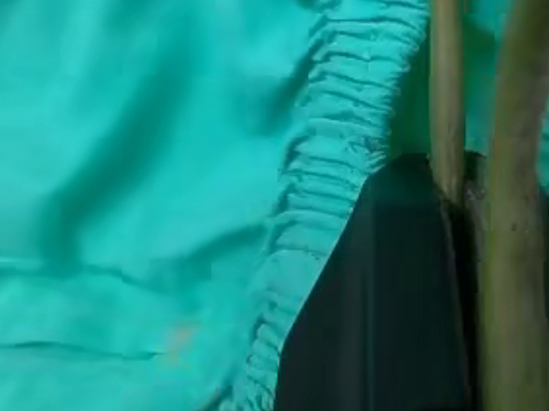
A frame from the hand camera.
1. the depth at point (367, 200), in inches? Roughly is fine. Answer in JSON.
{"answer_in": 3}
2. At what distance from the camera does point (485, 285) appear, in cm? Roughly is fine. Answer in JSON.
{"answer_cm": 7}
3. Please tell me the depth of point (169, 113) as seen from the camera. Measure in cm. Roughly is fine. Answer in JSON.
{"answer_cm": 14}
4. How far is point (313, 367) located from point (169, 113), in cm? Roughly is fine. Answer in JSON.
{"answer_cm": 8}
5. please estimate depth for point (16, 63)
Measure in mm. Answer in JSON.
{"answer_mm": 155}
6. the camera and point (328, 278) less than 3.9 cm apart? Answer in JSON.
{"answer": false}
